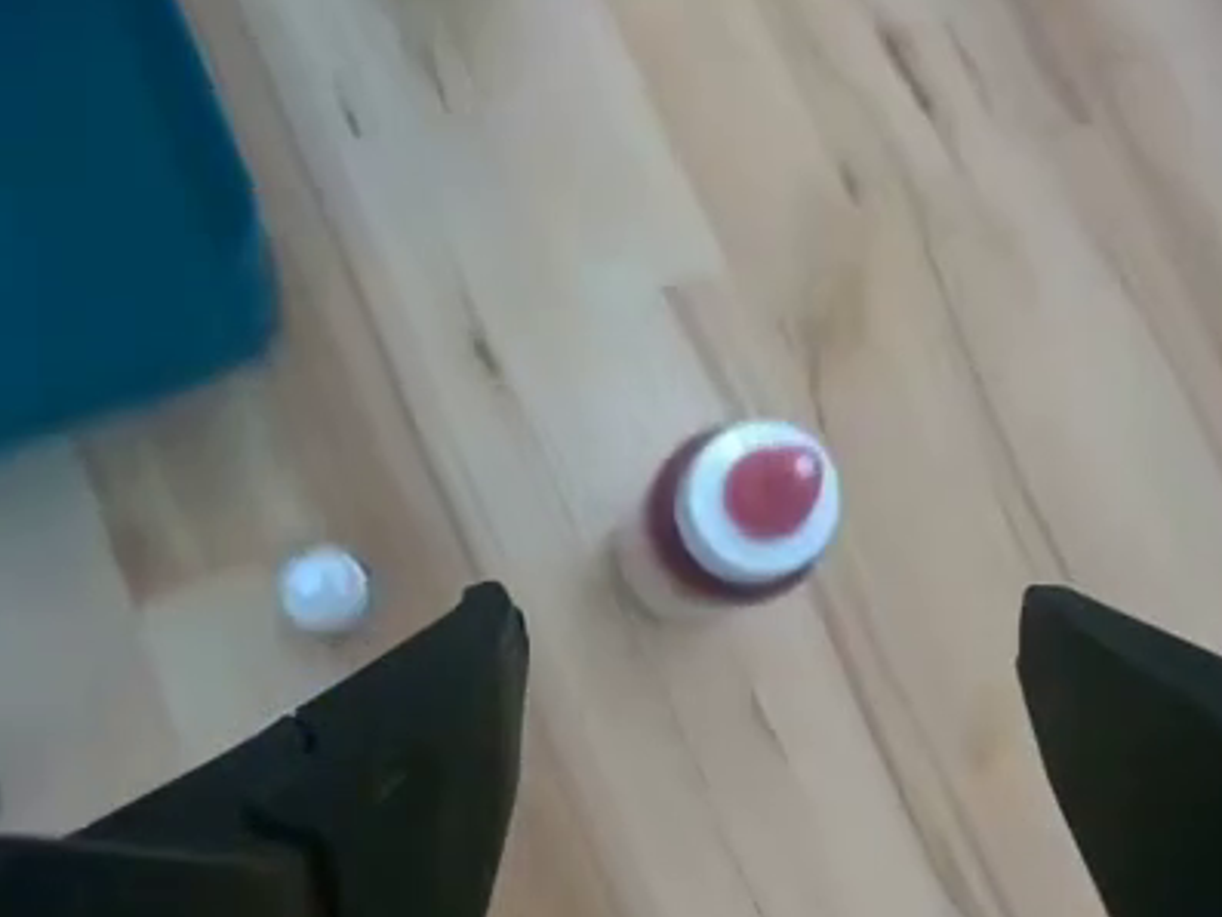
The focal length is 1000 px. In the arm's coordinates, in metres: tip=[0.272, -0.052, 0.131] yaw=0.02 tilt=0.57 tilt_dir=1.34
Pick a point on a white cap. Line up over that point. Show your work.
White cap: pixel (761, 481)
Where the gripper would land: (624, 639)
Offset right in the image ≈ 0.012 m
Offset up in the image ≈ 0.026 m
Image right, in the arm's axes = (cos(yaw), sin(yaw)) = (cos(0.02), sin(0.02)) = (1.000, 0.020)
Image up, in the arm's axes = (-sin(yaw), cos(yaw)) = (-0.020, 1.000)
Move = offset right × image right + offset up × image up = 0.012 × (1.000, 0.020) + 0.026 × (-0.020, 1.000) = (0.011, 0.026) m
New position = tip + move = (0.272, -0.052) + (0.011, 0.026) = (0.283, -0.026) m
Distance to move = √(0.011² + 0.026²) = 0.028 m
Lined up already (within 0.02 m)? 0.028 ≥ 0.02, so no
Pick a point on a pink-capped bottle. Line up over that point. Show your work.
Pink-capped bottle: pixel (727, 536)
Where the gripper would land: (624, 639)
Offset right in the image ≈ 0.006 m
Offset up in the image ≈ 0.017 m
Image right, in the arm's axes = (cos(yaw), sin(yaw)) = (cos(0.02), sin(0.02)) = (1.000, 0.020)
Image up, in the arm's axes = (-sin(yaw), cos(yaw)) = (-0.020, 1.000)
Move = offset right × image right + offset up × image up = 0.006 × (1.000, 0.020) + 0.017 × (-0.020, 1.000) = (0.006, 0.017) m
New position = tip + move = (0.272, -0.052) + (0.006, 0.017) = (0.278, -0.035) m
Distance to move = √(0.006² + 0.017²) = 0.018 m
Lined up already (within 0.02 m)? 0.018 < 0.02, so yes
